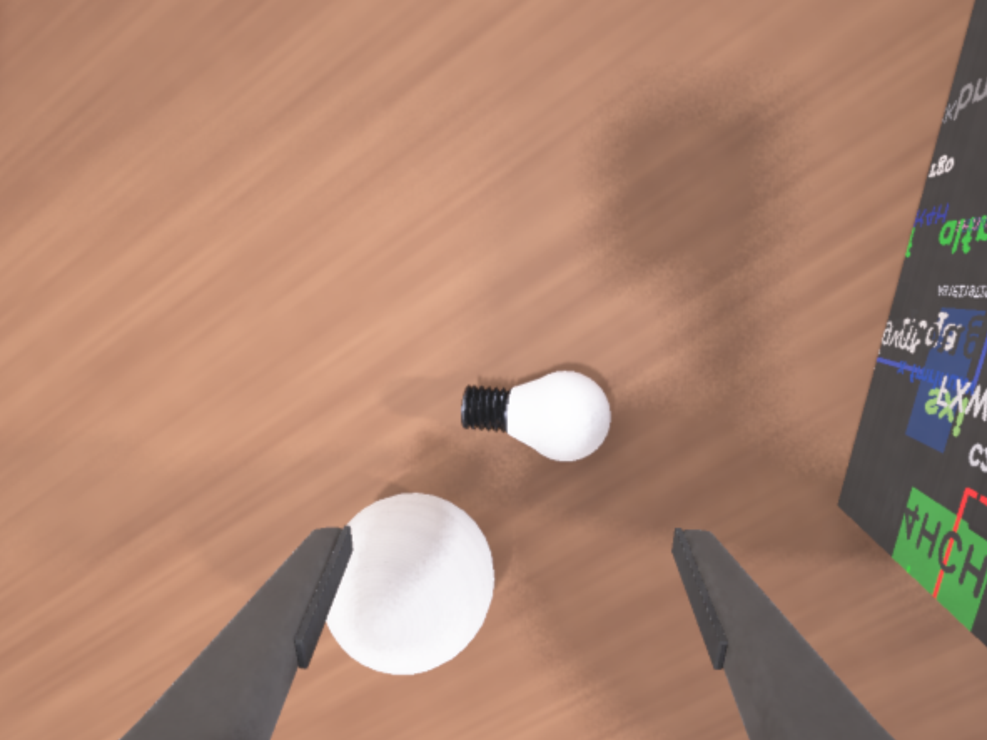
<question>How far does the hand have to reach forward to get level with the ball (cm)? Leave out the unit.</question>
<answer>1.0</answer>
<question>Aligning with the ball. Lateral correction? Vertical correction (cm)?</question>
<answer>left 2.3, then down 2.1</answer>
<question>Give the sideways, vertical and forward/back distances from the fingertips to the bulb. I need it in cm.</question>
<answer>right 0.7, then up 1.0, then forward 3.3</answer>
<question>Along the direction of approach, how far does pixel (566, 465) lie ahead of the tips (cm)? Leave out the unit.</question>
<answer>4.8</answer>
<question>Alignment to pixel (460, 284), two components please: lateral and vertical. I need it in cm.</question>
<answer>left 1.5, then up 3.3</answer>
<question>Horizontal and vertical move so the jaws point at pixel (381, 710) (cm)?</question>
<answer>left 4.2, then down 9.5</answer>
<question>For this frame, decide whether the end effector is aligned with pixel (566, 465) to within 1 cm. Reply YES or NO.</question>
<answer>NO</answer>
